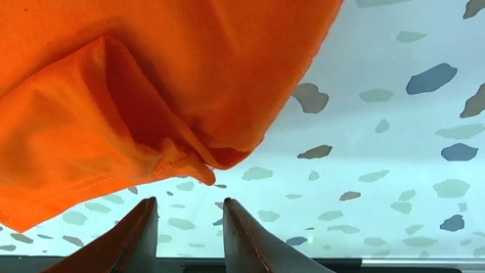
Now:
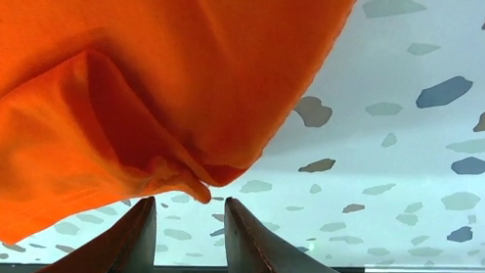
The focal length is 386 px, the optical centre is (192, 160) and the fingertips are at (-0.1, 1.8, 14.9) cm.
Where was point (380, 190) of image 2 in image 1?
[375, 177]
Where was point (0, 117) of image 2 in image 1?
[22, 99]
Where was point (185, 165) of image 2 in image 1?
[192, 148]
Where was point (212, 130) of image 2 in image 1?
[217, 114]
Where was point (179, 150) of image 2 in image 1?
[186, 133]
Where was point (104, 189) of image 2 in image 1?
[114, 174]
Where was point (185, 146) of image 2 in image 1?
[192, 129]
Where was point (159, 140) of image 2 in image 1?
[169, 123]
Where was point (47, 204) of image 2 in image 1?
[58, 191]
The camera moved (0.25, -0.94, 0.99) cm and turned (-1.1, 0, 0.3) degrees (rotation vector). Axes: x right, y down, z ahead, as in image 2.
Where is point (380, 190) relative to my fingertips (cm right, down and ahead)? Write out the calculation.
Same point in image 1: (375, 177)
Lens distortion: small
Without the rotation = (375, 177) rotated by (1.1, 0, -0.3) degrees = (375, 169)
Parallax in y = 169 - 190 = -21 px
Pixels from centre = 169 - 160 = 9 px
Depth = (focal length * move down - pixels from centre * move ahead) / parallax = (386 * (-0.94) - 9 * 0.99) / (-21) = (-362.84 - 8.91) / (-21) = -371.75 / (-21) = 17.7 cm
Right of the camera = (x - centre x) * depth / focal length = (380 - 192) * 17.7 / 386 = 8.6 cm
Down from the camera = (y - centre y) * depth / focal length = (190 - 160) * 17.7 / 386 = 1.4 cm
From the fingertips = (right, down, depth) - fingertips = (8.6, 1.4, 17.7) - (-0.1, 1.8, 14.9) = (8.7, -0.4, 2.8) cm
Between the fingers? no
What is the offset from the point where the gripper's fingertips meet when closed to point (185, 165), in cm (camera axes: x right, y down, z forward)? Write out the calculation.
Same point in image 1: (192, 148)
Lens distortion: small
Without the rotation = (192, 148) rotated by (1.1, 0, -0.3) degrees = (192, 141)
Parallax in y = 141 - 165 = -24 px
Pixels from centre = 141 - 160 = -19 px
Depth = (focal length * move down - pixels from centre * move ahead) / parallax = (386 * (-0.94) - (-19) * 0.99) / (-24) = (-362.84 - (-18.81)) / (-24) = -344.03 / (-24) = 14.3 cm
Right of the camera = (x - centre x) * depth / focal length = (185 - 192) * 14.3 / 386 = -0.3 cm
Down from the camera = (y - centre y) * depth / focal length = (165 - 160) * 14.3 / 386 = 0.2 cm
From the fingertips = (right, down, depth) - fingertips = (-0.3, 0.2, 14.3) - (-0.1, 1.8, 14.9) = (-0.2, -1.6, -0.6) cm
Between the fingers? maybe
